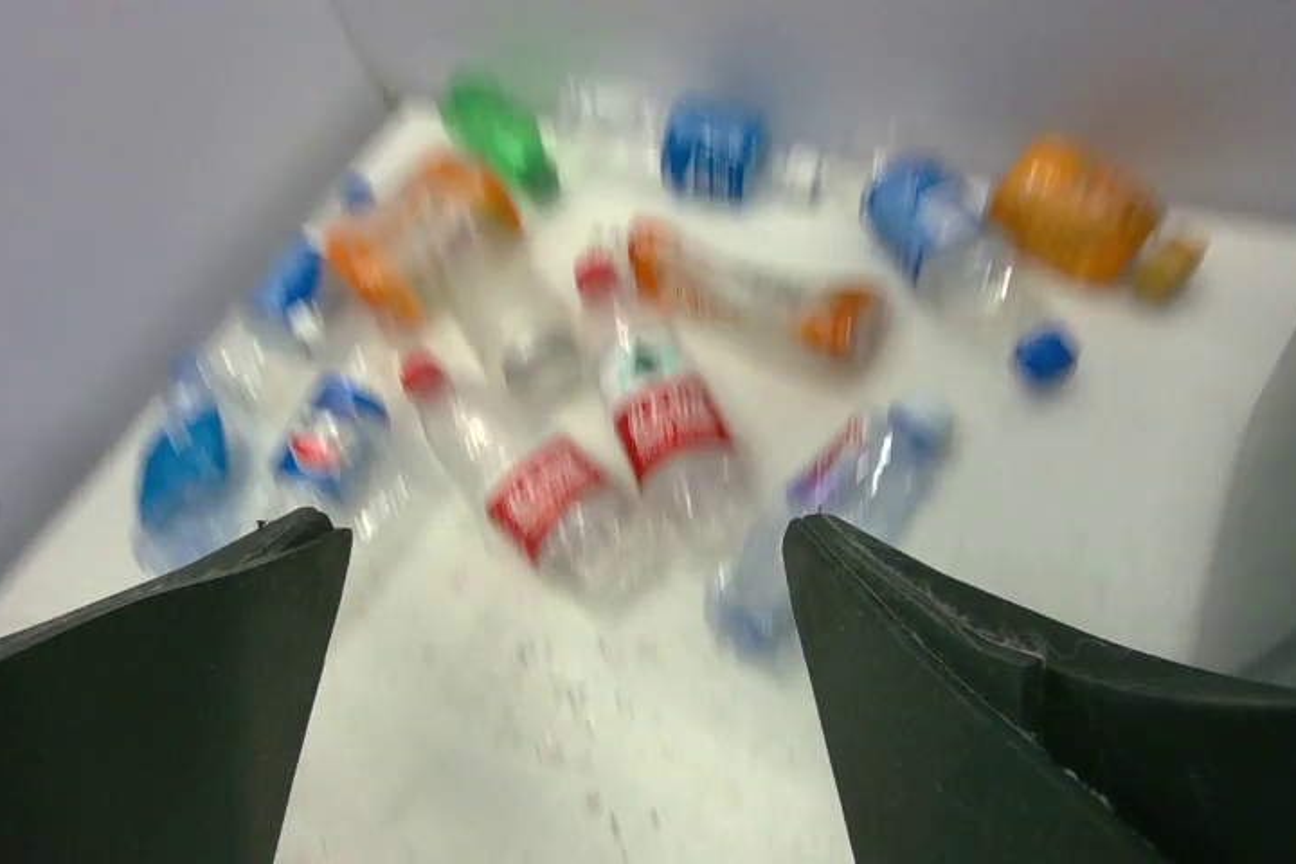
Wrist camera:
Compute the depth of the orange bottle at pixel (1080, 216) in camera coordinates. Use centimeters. Close to 45.9 centimeters.
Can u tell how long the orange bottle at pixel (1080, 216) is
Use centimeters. 11.8 centimeters, roughly.
